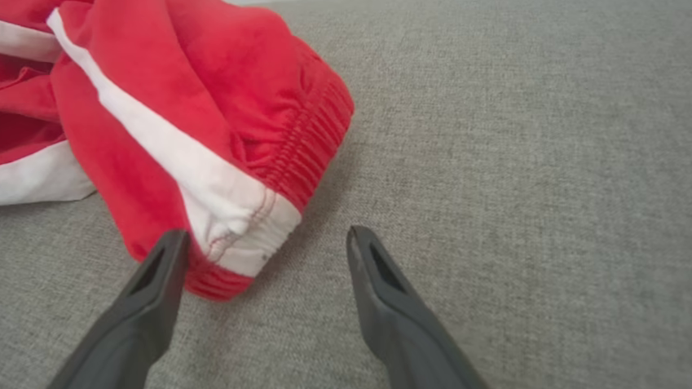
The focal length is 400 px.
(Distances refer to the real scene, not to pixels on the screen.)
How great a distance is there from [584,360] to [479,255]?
1.34 inches

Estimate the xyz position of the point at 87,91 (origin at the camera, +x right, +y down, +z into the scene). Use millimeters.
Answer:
(-89, -36, 130)

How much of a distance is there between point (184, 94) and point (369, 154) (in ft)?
0.226

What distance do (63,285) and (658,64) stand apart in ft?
0.762

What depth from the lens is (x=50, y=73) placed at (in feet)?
0.481

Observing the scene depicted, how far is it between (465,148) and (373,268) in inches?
2.80

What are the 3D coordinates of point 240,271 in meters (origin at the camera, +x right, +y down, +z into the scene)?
(-0.028, 0.021, 0.105)

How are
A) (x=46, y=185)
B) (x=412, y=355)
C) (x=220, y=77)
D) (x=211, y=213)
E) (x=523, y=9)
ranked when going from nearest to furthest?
(x=412, y=355) < (x=211, y=213) < (x=220, y=77) < (x=46, y=185) < (x=523, y=9)

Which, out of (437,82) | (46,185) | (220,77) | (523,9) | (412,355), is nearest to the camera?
(412,355)

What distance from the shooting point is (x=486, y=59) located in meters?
0.186

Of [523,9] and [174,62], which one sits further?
[523,9]

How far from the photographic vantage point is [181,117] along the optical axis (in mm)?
101

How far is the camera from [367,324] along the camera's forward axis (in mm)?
88

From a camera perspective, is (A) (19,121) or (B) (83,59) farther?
(A) (19,121)

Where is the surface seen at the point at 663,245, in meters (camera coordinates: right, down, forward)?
(0.081, 0.013, 0.114)

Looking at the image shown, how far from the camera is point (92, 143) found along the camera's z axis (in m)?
0.121

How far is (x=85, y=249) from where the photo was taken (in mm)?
133

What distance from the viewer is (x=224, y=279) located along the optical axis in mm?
104

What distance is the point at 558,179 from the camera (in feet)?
0.434

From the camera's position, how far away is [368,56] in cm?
20.0

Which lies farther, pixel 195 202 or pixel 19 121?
pixel 19 121

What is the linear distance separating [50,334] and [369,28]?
0.203 m

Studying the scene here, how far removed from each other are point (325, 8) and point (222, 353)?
0.219 metres
